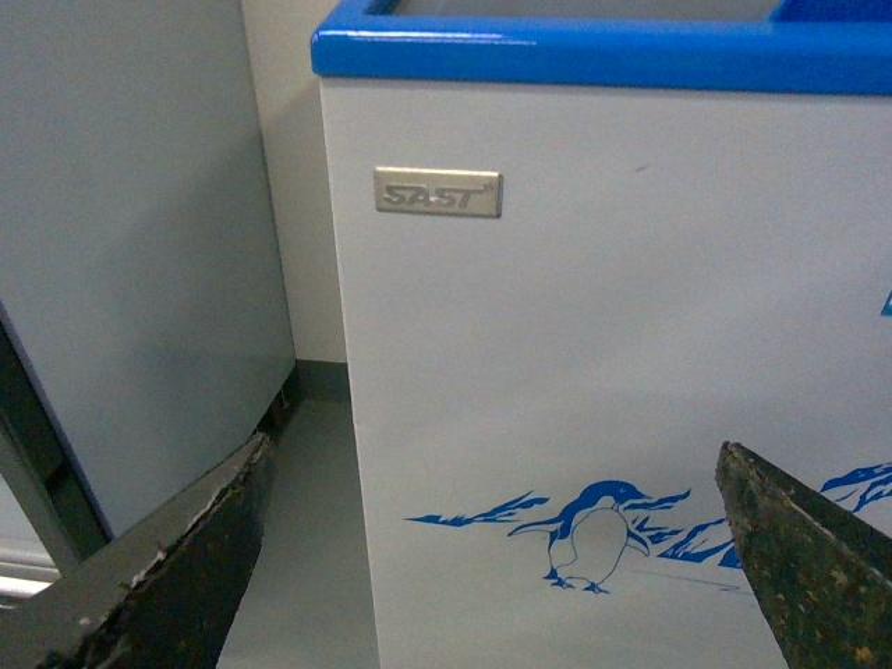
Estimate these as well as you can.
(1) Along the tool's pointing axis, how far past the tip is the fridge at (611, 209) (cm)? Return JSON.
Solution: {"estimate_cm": 22}
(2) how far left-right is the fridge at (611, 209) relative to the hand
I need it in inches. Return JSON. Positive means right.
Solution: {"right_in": 3}
